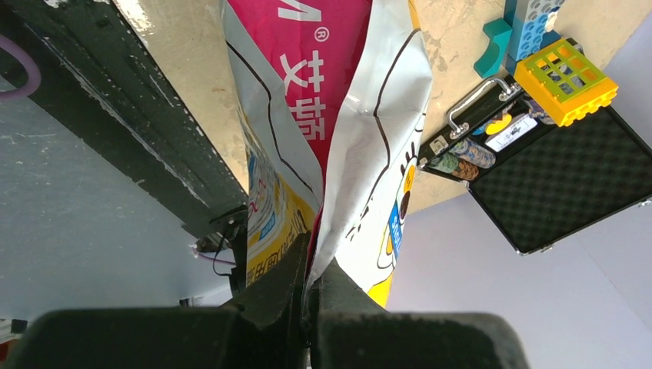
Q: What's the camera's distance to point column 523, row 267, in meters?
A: 0.859 m
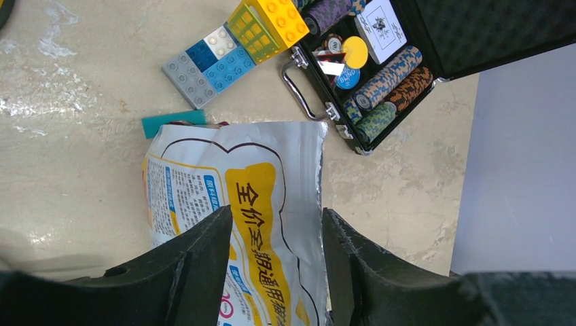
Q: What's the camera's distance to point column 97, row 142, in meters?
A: 0.352 m
